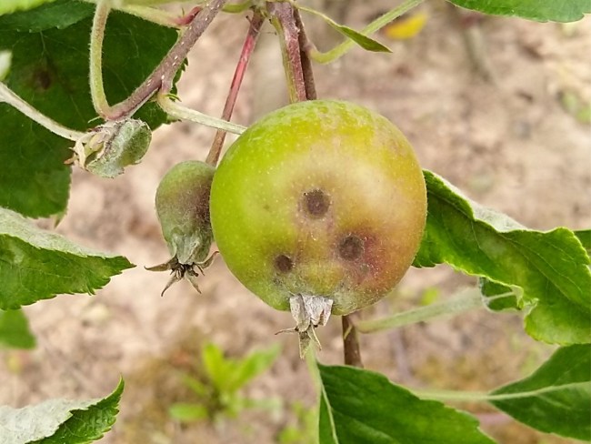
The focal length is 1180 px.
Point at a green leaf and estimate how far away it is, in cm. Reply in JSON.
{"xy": [350, 33], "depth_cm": 19.4}
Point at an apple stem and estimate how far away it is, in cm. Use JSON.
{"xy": [236, 85], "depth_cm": 21.5}
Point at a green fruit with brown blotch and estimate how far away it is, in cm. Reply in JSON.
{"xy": [319, 209], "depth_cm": 17.5}
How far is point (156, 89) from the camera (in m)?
0.19
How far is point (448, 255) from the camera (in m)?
0.21
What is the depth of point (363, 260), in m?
0.18
